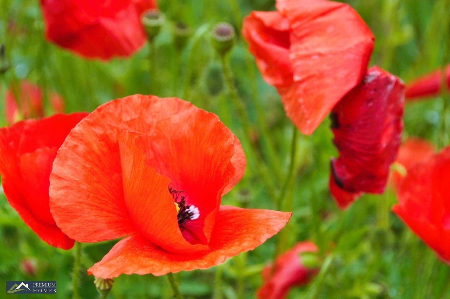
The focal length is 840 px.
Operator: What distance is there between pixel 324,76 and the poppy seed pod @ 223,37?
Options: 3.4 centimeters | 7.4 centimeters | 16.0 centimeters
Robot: 7.4 centimeters
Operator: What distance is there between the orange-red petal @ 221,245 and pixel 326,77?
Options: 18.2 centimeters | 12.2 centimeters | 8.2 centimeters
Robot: 8.2 centimeters
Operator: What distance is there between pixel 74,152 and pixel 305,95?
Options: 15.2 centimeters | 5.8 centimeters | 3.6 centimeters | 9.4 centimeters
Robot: 9.4 centimeters
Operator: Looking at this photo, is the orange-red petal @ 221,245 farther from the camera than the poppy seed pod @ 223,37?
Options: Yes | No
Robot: No
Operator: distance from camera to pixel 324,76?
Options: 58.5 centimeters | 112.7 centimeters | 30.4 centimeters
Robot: 30.4 centimeters
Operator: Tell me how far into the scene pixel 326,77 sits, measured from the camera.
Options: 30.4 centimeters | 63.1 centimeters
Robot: 30.4 centimeters
